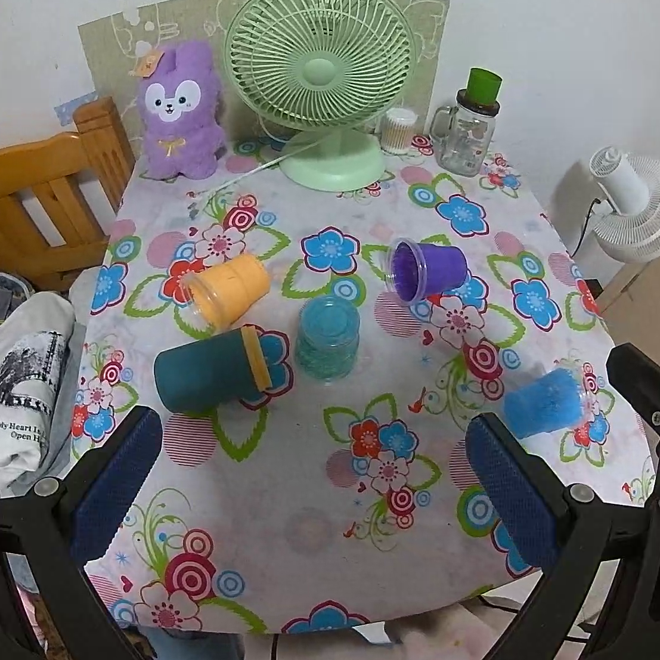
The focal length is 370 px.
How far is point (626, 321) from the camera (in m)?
1.106
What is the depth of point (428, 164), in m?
0.590
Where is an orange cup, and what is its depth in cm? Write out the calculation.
Pixel: (229, 288)
Endpoints: (218, 264), (243, 313)
Apparent size = √((243 - 218)² + (313 - 264)²) = 55 px
Physical size ≈ 5.9 cm
Distance = focal length × physical size / apparent size = 370 × 5.9 / 55 = 39.7 cm
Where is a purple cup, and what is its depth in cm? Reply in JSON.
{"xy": [434, 269], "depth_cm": 38.4}
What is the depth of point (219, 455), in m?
0.335
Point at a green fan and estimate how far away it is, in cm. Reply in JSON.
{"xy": [319, 51], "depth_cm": 31.8}
